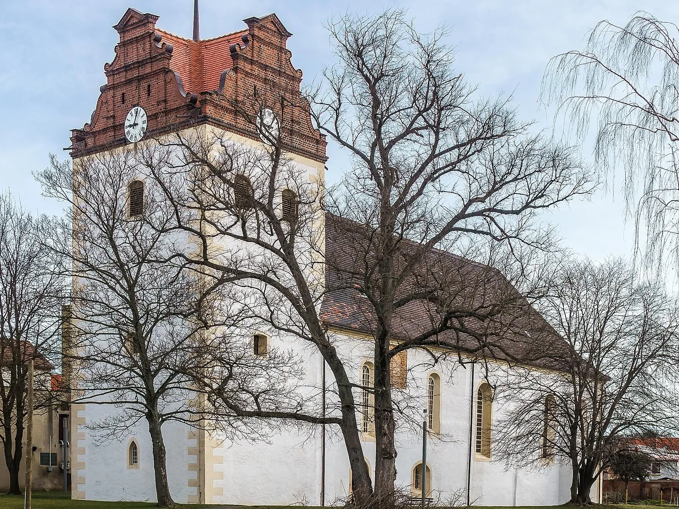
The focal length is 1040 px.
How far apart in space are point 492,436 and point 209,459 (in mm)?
16117

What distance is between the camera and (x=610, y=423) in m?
43.8

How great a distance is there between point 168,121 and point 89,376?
9414 millimetres

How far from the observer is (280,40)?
38641 mm

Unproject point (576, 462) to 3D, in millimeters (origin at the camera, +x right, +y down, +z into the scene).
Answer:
(10231, 9002, 44637)

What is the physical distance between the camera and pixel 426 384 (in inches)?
1690

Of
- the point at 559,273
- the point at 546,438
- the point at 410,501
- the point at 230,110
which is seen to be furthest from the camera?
the point at 546,438

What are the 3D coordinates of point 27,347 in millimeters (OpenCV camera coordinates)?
(-13450, 4021, 44528)

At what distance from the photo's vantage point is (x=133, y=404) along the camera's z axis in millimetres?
35853

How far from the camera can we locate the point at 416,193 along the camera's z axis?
25573mm

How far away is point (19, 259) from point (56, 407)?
6.49m

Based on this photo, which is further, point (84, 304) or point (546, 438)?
point (546, 438)

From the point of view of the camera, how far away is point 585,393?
4739 centimetres

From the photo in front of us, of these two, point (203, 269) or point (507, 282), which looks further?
point (203, 269)

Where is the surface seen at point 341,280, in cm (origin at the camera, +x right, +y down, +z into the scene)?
(5, 67, 2649)

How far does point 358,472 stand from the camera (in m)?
25.0

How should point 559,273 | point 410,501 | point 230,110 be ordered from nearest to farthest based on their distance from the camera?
point 410,501 < point 559,273 < point 230,110

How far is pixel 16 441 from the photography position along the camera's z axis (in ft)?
143

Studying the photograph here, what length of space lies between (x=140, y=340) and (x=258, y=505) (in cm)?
760

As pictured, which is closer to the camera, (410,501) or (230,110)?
(410,501)

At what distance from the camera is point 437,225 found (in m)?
25.7

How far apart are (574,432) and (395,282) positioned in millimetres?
20409

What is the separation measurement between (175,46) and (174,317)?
10615 millimetres
